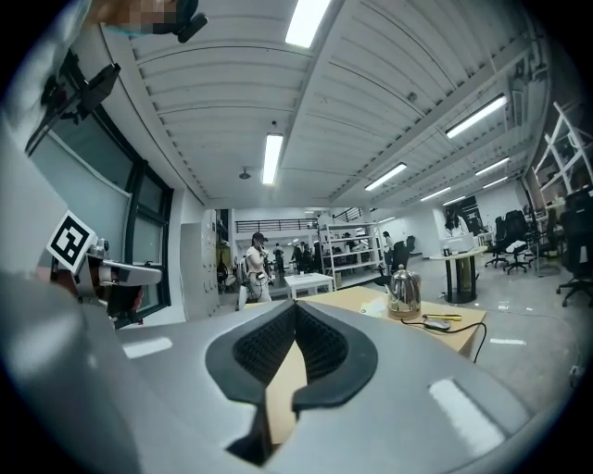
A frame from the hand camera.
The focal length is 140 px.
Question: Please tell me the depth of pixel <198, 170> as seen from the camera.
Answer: 225.4 cm

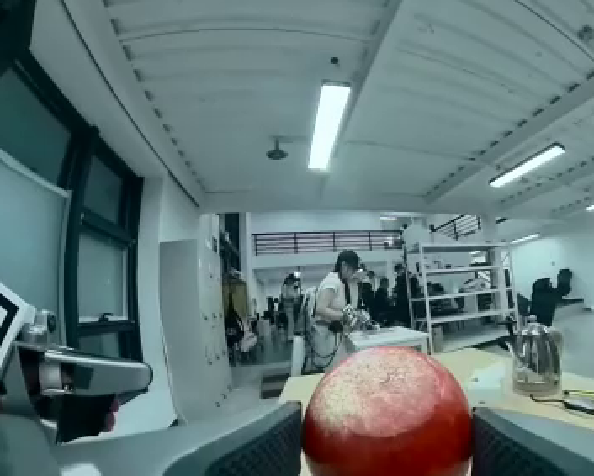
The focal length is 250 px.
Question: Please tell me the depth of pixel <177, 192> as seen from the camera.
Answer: 323.4 cm

